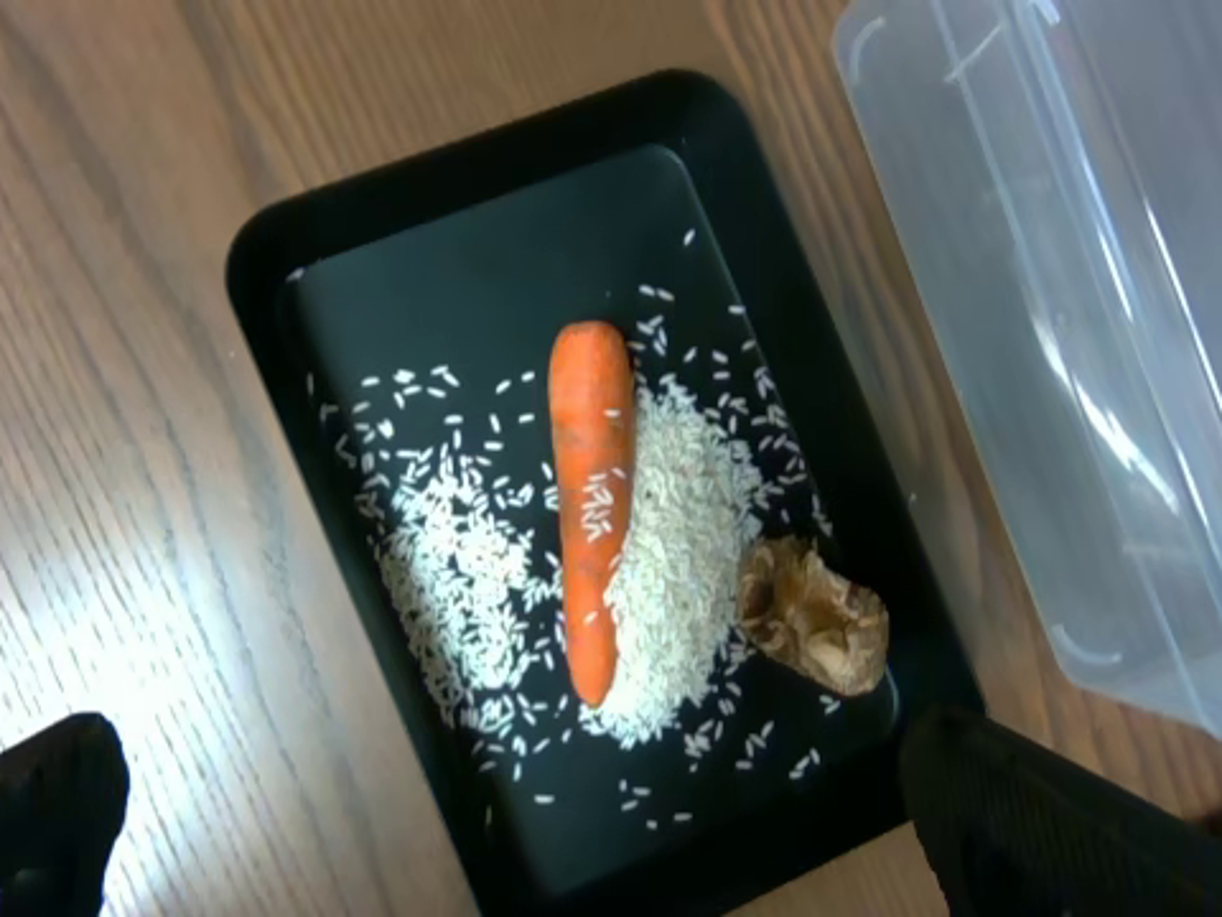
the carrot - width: 23 millimetres.
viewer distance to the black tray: 309 millimetres.
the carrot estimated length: 138 millimetres.
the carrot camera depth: 290 millimetres.
